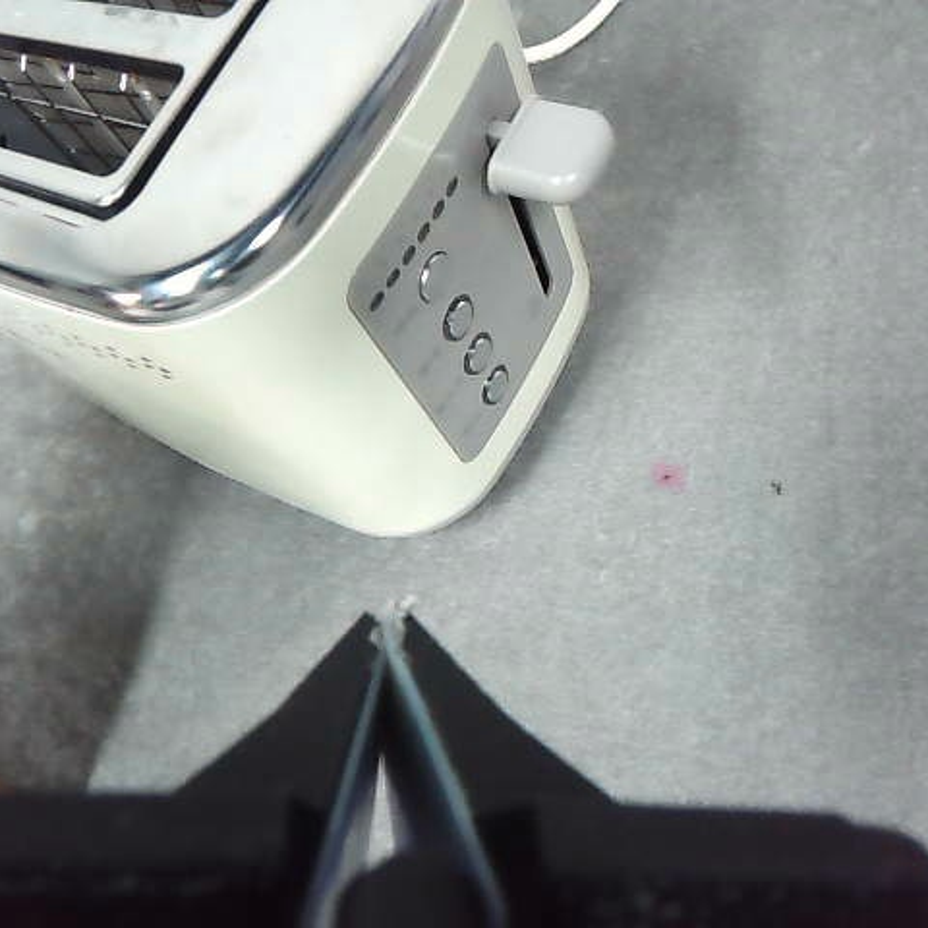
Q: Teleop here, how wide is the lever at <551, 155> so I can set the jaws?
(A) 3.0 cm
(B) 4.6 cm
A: A
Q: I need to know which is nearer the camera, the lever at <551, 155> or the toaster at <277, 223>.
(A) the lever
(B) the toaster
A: B
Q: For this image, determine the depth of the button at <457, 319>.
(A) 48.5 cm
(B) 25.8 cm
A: B
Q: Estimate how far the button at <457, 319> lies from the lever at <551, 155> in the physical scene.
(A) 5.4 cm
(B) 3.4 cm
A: A
